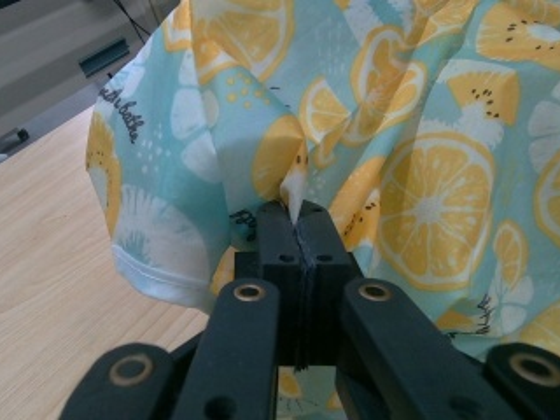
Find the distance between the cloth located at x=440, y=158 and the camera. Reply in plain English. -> From the look of it, the cloth located at x=440, y=158 is 13.9 centimetres from the camera.
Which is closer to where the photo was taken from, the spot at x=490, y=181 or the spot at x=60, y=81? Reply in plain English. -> Checking the spot at x=490, y=181 against the spot at x=60, y=81, the one with less depth is the spot at x=490, y=181.
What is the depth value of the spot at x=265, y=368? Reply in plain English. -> The spot at x=265, y=368 sits 5.4 centimetres from the camera.
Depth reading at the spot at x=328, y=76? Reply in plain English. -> The spot at x=328, y=76 lies at roughly 14.3 centimetres from the camera.
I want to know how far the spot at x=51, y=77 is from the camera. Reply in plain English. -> The spot at x=51, y=77 appears at a camera distance of 126.8 centimetres.
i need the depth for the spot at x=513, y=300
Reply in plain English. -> From the lens, the spot at x=513, y=300 is about 14.2 centimetres away.
